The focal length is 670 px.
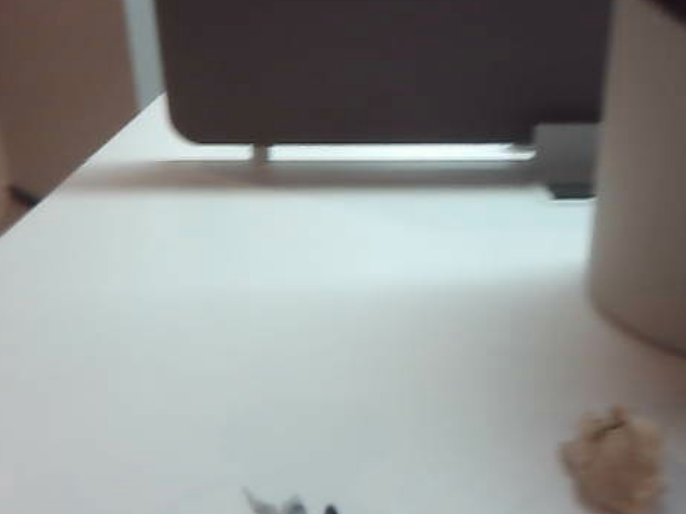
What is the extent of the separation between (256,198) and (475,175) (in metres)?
0.250

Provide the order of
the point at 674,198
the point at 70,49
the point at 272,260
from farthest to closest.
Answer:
1. the point at 70,49
2. the point at 272,260
3. the point at 674,198

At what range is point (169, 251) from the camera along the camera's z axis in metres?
0.587

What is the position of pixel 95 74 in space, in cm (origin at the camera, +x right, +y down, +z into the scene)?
(-72.5, -53.7, 203.2)

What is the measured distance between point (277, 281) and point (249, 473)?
0.690 ft

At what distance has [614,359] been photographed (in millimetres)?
424

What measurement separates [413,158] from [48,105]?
72.46 inches

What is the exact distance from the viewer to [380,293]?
511 mm

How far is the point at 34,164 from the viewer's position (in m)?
2.497

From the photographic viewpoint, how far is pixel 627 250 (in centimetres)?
43.1

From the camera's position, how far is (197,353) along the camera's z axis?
0.443 meters

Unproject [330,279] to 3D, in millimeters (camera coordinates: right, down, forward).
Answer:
(-10, 18, 534)

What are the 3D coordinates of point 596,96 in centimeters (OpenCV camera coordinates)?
(29.1, -18.4, 76.0)

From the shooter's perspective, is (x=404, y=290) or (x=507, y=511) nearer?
(x=507, y=511)

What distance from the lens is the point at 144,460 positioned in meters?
0.355

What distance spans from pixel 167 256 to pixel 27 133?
7.018 feet

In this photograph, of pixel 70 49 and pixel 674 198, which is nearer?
pixel 674 198

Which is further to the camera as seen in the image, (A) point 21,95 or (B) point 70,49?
(A) point 21,95

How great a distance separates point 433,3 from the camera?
2.356 ft

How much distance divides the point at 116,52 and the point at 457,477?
1858 mm

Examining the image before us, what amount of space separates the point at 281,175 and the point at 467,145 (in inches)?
8.78

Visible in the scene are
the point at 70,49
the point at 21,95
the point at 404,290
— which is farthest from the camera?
the point at 21,95

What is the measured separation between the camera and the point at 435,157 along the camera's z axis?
0.823m
